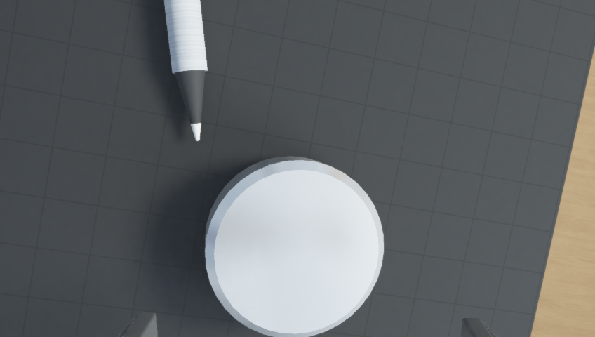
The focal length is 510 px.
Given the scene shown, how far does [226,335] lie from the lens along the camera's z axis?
0.888ft

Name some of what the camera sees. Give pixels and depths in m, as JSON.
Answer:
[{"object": "marker", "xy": [188, 55], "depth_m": 0.238}, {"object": "can", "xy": [292, 247], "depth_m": 0.236}]

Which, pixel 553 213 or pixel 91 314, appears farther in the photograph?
pixel 553 213

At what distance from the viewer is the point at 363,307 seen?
0.283m

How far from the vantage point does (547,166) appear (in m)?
0.294

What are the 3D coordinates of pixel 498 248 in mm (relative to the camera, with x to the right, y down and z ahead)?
(115, 45, 293)

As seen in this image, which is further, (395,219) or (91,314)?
(395,219)

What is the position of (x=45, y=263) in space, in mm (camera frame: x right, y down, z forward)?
(-123, 47, 252)

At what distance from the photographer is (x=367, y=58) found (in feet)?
0.885

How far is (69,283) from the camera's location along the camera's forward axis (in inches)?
10.01

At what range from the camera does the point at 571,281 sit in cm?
107.0

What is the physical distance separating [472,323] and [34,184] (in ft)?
0.671

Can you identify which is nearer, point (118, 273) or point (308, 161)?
point (308, 161)

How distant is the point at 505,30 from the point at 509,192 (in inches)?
3.54

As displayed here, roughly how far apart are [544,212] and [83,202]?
25.1 cm

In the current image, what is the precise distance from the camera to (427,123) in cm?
27.9

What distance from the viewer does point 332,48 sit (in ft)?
0.873
